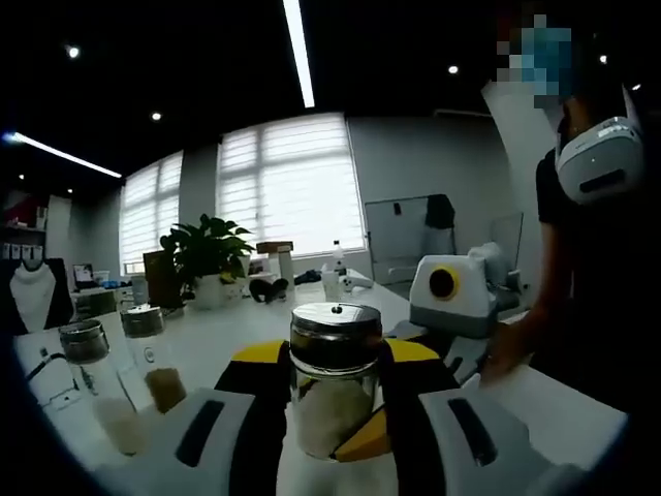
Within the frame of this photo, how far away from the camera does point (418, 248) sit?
6.658 ft

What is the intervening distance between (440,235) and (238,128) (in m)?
2.78

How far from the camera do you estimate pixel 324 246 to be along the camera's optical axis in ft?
7.75

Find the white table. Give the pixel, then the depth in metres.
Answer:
(222, 346), 0.354 metres

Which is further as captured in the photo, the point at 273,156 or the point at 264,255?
the point at 273,156

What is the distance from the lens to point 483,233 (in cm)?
220.7

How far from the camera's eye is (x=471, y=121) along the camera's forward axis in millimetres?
2265

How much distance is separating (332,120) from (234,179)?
1.42m

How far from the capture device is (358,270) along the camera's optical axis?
230.3 cm

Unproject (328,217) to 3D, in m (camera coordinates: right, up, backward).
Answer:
(-0.094, 0.308, -2.371)

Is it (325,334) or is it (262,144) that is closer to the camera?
(325,334)

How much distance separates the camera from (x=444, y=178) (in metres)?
2.26

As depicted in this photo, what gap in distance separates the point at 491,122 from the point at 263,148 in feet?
10.74

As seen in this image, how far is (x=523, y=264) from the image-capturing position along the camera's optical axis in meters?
1.51

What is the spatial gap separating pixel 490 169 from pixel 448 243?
1329mm

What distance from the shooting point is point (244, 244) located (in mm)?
787

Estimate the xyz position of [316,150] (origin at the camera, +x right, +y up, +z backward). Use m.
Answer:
(-0.249, 1.130, -2.401)

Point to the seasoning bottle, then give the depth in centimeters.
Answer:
(334, 385), 8.3 centimeters

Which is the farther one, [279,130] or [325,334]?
[279,130]

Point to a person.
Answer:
(594,258)
